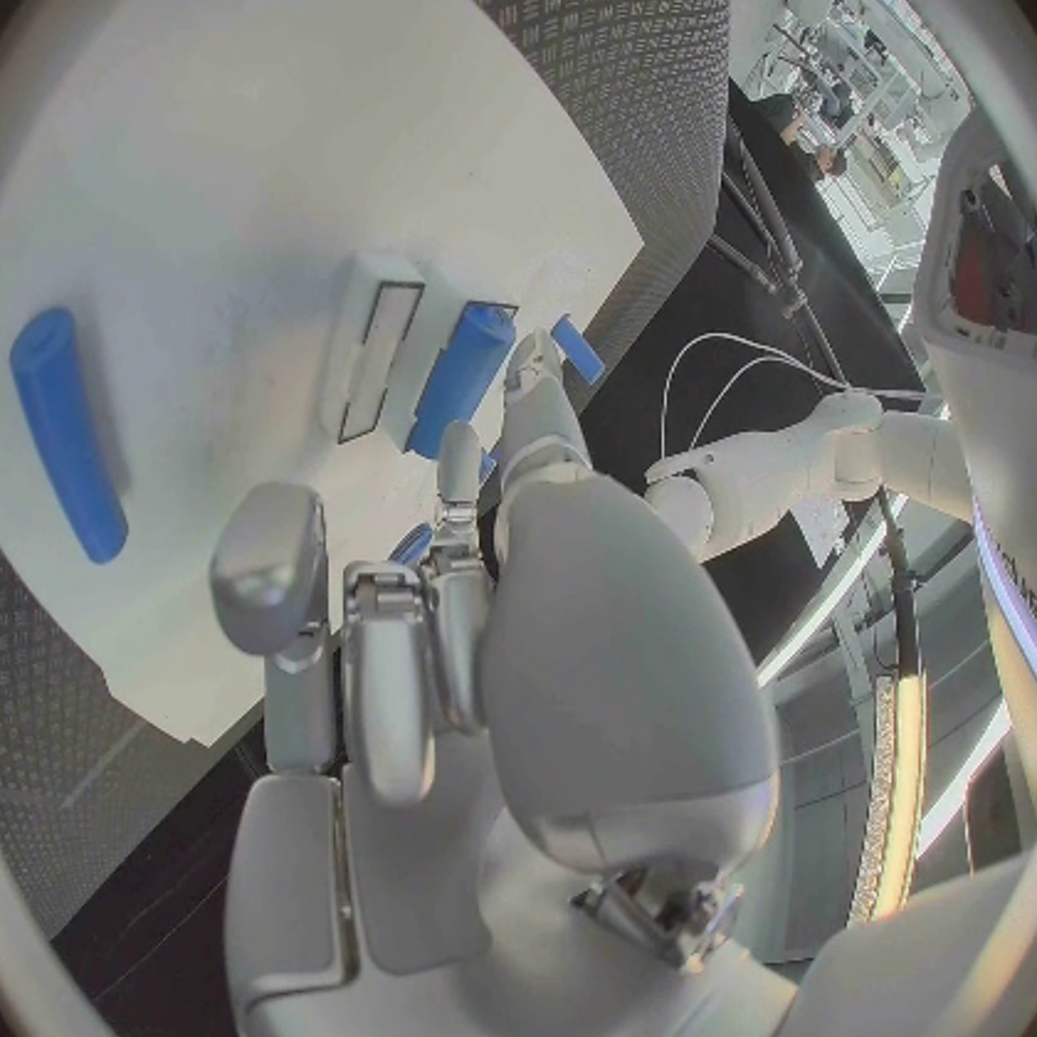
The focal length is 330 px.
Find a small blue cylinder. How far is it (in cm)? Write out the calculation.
Pixel: (482, 339)
Endpoints: (436, 368), (484, 393)
Apparent size = √((484 − 436)² + (393 − 368)²) = 54 px
Physical size ≈ 2.0 cm
Distance = focal length × physical size / apparent size = 330 × 2.0 / 54 = 12.2 cm
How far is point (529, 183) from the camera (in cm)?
10.6
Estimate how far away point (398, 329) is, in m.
0.097
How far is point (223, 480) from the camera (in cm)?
8.6
